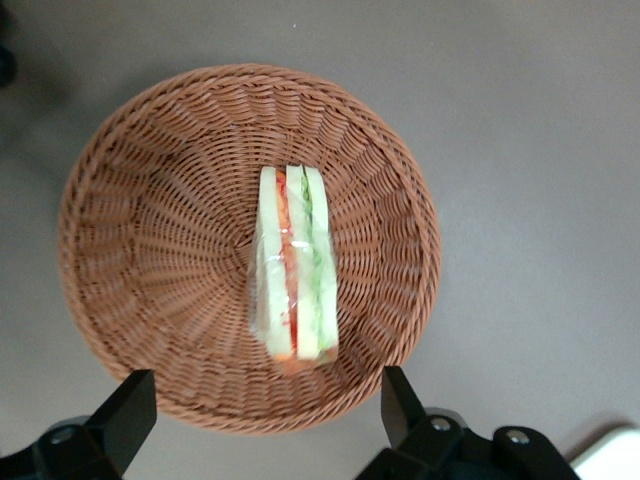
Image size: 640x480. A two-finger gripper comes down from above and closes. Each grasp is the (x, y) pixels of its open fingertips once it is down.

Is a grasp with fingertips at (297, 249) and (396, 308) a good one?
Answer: No

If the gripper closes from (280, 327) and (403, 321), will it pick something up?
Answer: No

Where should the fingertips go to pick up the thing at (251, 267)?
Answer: [[240, 287], [360, 305]]

